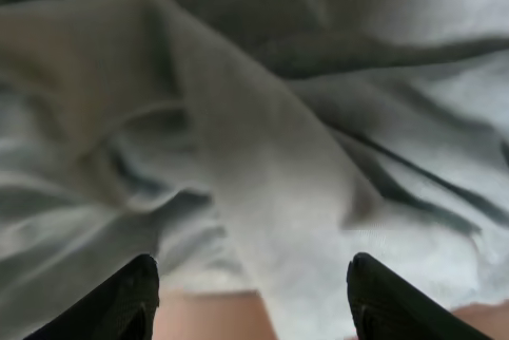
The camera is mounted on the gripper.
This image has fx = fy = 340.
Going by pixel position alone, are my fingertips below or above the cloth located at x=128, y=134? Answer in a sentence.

In the camera image, the fingertips are below the cloth located at x=128, y=134.

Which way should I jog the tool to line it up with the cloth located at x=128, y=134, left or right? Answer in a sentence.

In this image, the cloth located at x=128, y=134 sits on the gripper's left.

